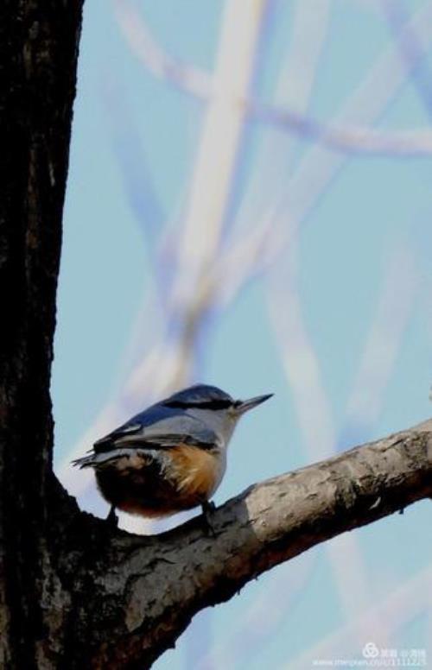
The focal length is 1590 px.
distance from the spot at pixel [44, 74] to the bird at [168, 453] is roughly 30.1 centimetres
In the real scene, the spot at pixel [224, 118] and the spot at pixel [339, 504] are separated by 25.7 centimetres, point to point.
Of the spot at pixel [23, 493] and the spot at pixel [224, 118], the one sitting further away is the spot at pixel [224, 118].
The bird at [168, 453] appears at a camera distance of 84.8 centimetres.
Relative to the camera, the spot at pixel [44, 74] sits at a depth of 59.7 centimetres.
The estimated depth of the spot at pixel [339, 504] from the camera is 64.3 centimetres.
